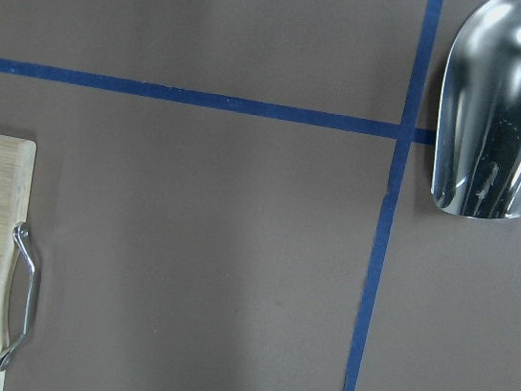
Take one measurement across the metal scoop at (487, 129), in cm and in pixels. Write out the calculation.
Real size: about 13.5 cm
Edges: (487, 2), (487, 218)
Size in pixels = 218 - 2 = 216 px
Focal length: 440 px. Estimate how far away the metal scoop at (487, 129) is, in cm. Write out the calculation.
Depth = focal length * real size / size in pixels = 440 * 13.5 / 216 = 27.5 cm
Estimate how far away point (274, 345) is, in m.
0.335
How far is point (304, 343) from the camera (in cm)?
33.2
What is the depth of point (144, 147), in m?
0.326
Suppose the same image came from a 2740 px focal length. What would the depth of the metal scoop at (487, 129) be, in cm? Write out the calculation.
Depth = focal length * real size / size in pixels = 2740 * 13.5 / 216 = 171.2 cm
